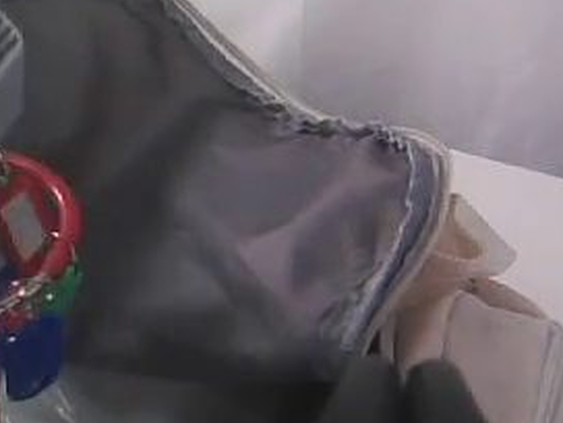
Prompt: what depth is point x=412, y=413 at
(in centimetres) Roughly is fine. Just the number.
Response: 10

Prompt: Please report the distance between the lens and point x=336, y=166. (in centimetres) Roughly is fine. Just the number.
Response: 45

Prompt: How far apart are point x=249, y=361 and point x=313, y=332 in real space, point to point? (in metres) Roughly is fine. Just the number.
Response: 0.04

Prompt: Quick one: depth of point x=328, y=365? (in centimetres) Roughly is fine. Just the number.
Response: 38

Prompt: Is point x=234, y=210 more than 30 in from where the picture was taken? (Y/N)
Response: N

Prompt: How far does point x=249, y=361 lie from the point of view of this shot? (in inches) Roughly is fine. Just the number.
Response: 16

